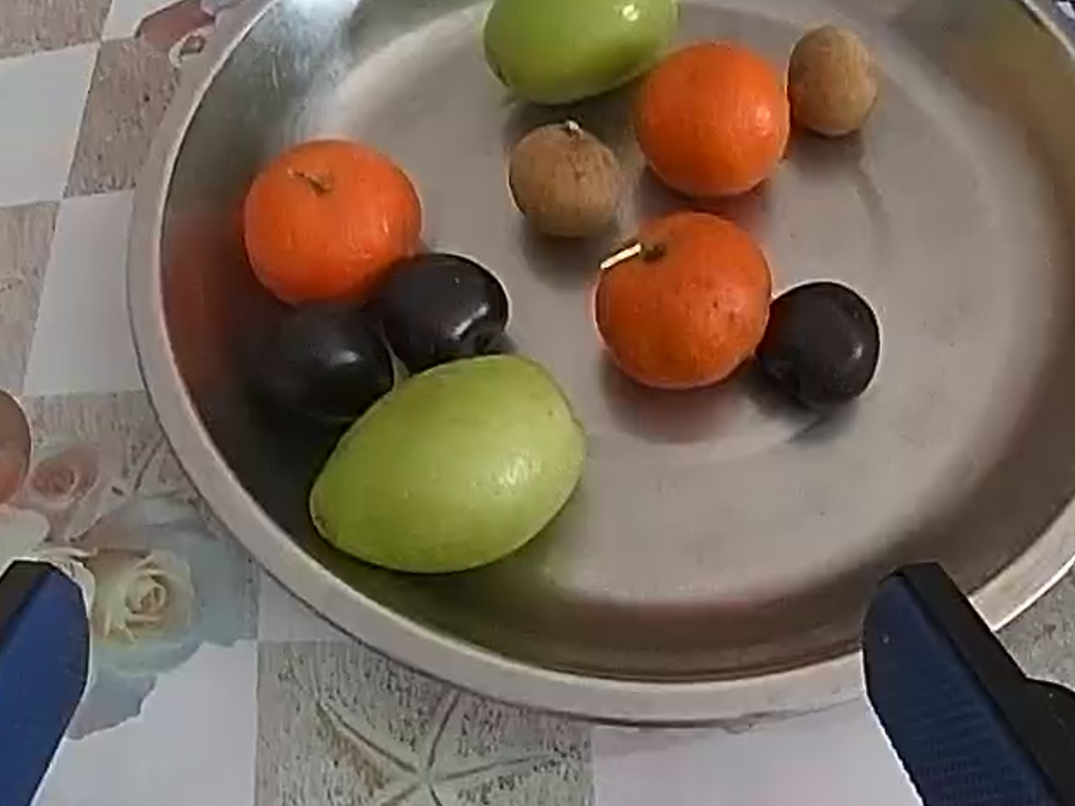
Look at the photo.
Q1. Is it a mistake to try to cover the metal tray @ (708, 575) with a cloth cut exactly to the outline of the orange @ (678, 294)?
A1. yes

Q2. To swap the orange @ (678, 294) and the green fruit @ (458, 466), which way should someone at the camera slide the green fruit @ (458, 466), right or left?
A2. right

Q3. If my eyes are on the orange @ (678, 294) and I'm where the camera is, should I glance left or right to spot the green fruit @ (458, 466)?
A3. left

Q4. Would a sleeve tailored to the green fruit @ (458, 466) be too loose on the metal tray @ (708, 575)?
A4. no

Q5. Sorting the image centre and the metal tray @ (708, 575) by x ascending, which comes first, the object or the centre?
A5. the centre

